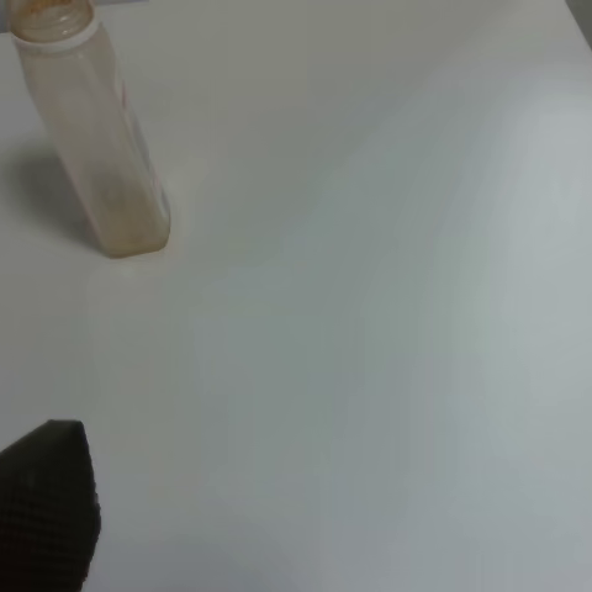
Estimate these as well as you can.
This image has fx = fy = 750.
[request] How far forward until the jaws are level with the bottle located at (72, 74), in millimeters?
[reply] 284 mm
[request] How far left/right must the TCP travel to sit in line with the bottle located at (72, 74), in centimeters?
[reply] left: 14.6 cm
